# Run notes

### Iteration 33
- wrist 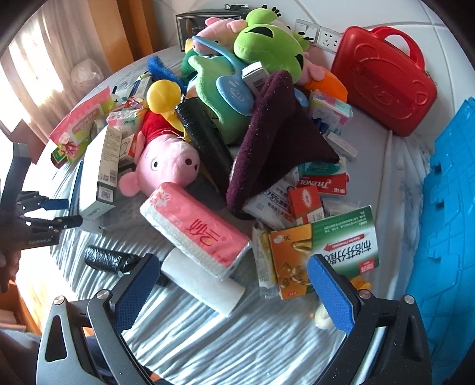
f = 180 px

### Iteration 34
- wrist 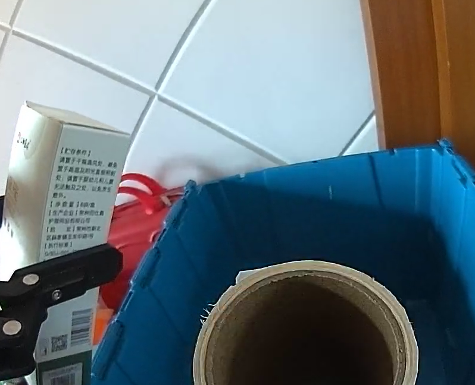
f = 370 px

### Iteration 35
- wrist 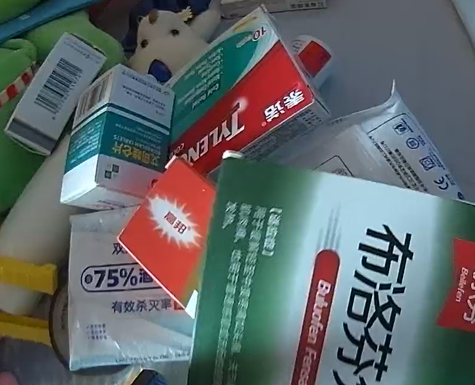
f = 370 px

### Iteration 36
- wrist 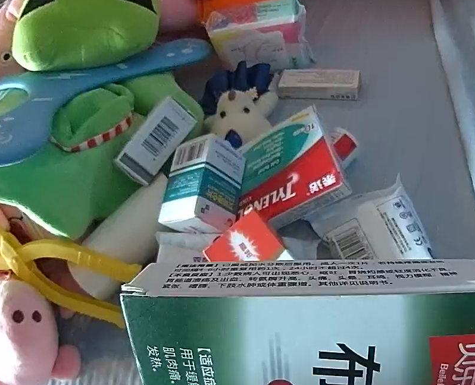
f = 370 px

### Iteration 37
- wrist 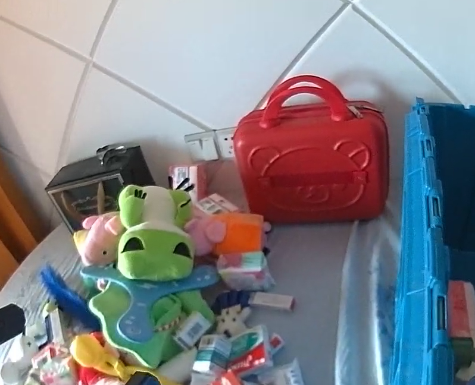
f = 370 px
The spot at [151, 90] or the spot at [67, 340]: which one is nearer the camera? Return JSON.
{"result": "spot at [67, 340]"}

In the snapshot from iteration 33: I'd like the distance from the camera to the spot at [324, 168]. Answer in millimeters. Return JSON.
{"result_mm": 210}

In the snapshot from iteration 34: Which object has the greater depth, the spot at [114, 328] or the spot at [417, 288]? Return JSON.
{"result": "spot at [417, 288]"}

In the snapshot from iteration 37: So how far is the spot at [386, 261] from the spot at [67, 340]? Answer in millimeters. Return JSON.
{"result_mm": 586}

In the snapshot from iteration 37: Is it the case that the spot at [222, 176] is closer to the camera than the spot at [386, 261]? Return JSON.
{"result": false}

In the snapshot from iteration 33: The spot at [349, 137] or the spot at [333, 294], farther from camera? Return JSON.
{"result": "spot at [349, 137]"}

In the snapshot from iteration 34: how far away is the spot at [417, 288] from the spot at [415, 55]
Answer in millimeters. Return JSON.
{"result_mm": 433}

